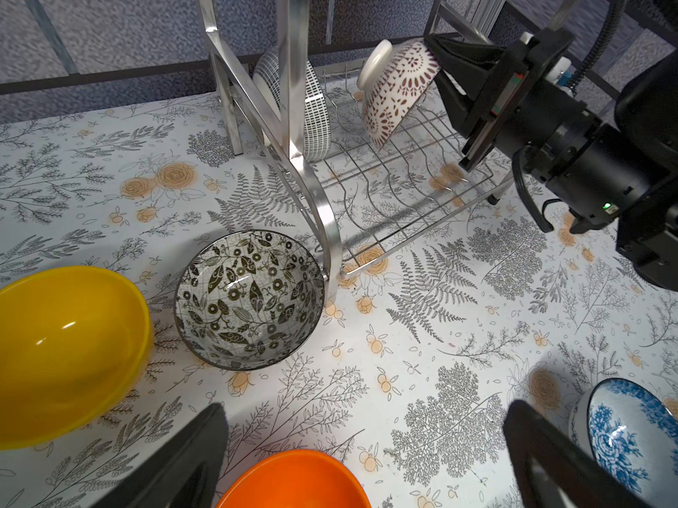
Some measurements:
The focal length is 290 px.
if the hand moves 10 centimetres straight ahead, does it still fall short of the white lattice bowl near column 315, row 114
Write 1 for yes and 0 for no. 1
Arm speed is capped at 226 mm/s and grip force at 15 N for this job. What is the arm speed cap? 226 mm/s
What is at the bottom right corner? It is a white bowl with a blue floral pattern.
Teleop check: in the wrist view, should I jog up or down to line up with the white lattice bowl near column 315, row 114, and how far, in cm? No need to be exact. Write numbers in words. up by eight centimetres
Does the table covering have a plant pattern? Yes, it is printed with leaves and flowers.
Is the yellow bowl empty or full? The yellow bowl is empty.
